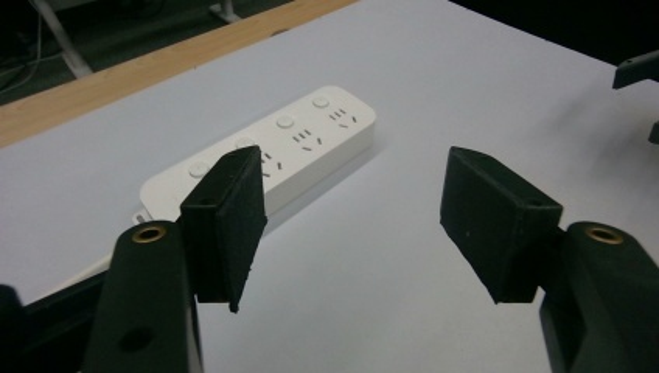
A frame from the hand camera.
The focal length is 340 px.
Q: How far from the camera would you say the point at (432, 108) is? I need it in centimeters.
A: 36.8 centimeters
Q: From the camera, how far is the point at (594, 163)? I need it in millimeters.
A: 324 millimeters
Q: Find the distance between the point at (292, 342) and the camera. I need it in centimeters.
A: 21.5 centimeters
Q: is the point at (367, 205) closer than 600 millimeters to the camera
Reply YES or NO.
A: YES
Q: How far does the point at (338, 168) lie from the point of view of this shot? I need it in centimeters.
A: 30.6 centimeters
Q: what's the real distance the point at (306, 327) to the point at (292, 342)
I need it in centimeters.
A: 1.3 centimeters
